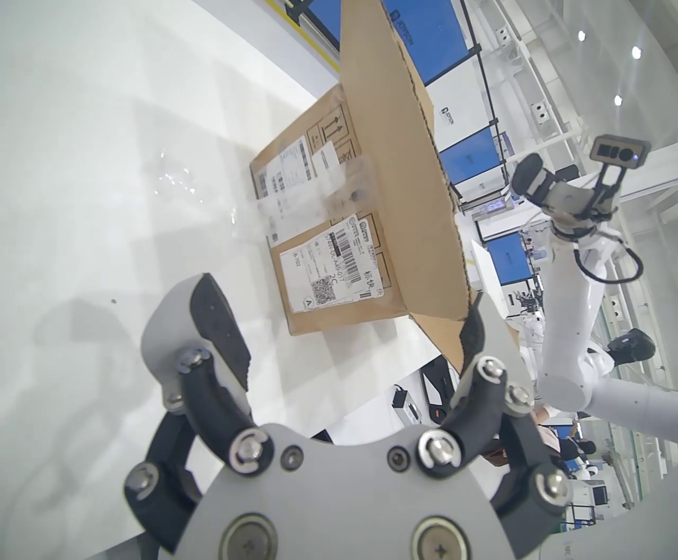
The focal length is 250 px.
Query: What's the printed label located at column 335, row 269's width?
[A] 1.4 inches
[B] 6.5 inches
[C] 3.0 inches
[D] 13.9 inches
Result: C
Query: Please report the distance between the lens and the printed label located at column 335, row 269.
[A] 7.0 inches
[B] 4.7 inches
[C] 10.4 inches
[D] 15.4 inches
Result: C
